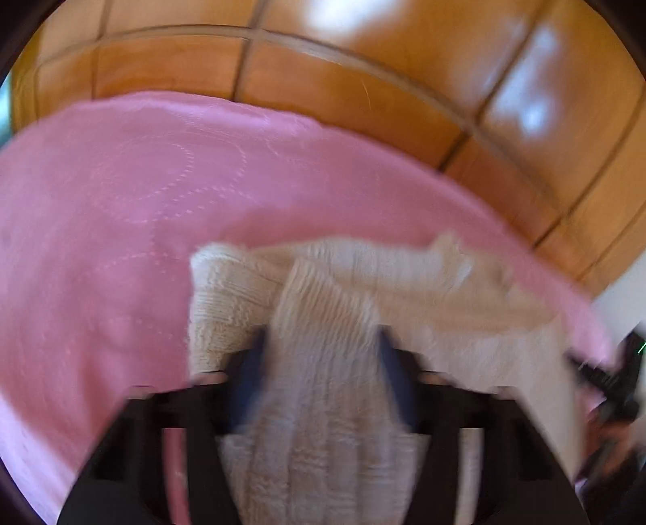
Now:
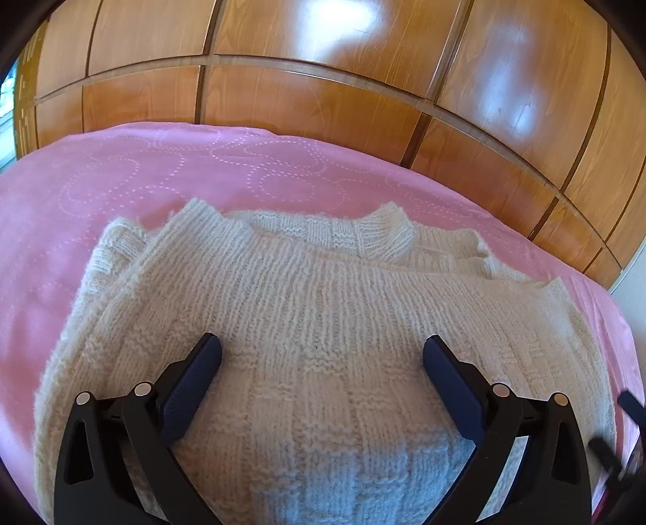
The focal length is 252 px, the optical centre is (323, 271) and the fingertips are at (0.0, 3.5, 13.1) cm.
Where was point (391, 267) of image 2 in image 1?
[453, 307]
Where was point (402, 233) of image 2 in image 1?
[459, 271]
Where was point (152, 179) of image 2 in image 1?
[217, 177]
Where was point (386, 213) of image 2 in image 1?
[446, 247]
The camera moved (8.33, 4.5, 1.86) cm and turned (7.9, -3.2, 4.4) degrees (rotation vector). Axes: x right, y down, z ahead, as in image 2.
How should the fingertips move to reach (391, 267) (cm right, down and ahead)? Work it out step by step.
In image 1: (453, 307)
Lens distortion: too large to triangulate
Estimated depth ~ 17.7 cm
Right of the camera ~ 5.0 cm
Down from the camera ~ -0.3 cm
Offset = (right, down, depth) - fingertips = (5.0, -0.3, 17.7) - (0.0, 3.5, 13.1) = (5.0, -3.8, 4.6) cm
Is that point where the fingertips would close? no
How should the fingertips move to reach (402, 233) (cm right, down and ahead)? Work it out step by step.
In image 1: (459, 271)
Lens distortion: too large to triangulate
Estimated depth ~ 20.5 cm
Right of the camera ~ 6.7 cm
Down from the camera ~ -3.2 cm
Offset = (right, down, depth) - fingertips = (6.7, -3.2, 20.5) - (0.0, 3.5, 13.1) = (6.7, -6.7, 7.4) cm
Is that point where the fingertips would close? no
